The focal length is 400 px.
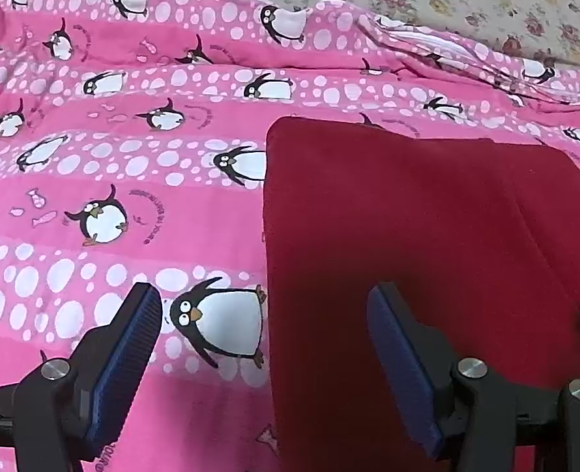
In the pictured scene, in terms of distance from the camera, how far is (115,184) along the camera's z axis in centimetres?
28.1

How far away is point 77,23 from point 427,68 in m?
0.43

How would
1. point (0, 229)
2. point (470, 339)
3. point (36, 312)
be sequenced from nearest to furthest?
point (470, 339) → point (36, 312) → point (0, 229)

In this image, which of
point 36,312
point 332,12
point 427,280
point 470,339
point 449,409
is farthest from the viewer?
point 332,12

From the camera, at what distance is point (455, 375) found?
0.08 m

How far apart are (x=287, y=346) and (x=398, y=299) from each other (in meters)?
0.07

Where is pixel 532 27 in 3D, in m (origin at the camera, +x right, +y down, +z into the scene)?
(0.317, -0.251, 0.390)

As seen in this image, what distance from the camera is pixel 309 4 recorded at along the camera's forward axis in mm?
403

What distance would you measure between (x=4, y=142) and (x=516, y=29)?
609mm

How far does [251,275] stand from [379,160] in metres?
0.10

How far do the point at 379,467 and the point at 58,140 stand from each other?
350 millimetres

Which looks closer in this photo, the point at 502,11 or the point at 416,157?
the point at 416,157

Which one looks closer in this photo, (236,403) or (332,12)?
(236,403)

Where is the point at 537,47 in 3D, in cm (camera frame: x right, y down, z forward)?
(31.1, -21.9, 38.5)

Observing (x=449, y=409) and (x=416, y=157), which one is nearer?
(x=449, y=409)

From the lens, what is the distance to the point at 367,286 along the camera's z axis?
0.18m

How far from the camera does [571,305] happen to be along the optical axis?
0.15 m

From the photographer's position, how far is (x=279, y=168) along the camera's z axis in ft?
0.73

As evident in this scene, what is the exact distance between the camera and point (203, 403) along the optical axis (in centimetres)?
18.3

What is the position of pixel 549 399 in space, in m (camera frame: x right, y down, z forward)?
(0.058, 0.038, 0.071)

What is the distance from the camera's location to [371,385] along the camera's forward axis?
149 mm

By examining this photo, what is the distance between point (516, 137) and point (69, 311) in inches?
16.48

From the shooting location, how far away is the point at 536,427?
66 mm
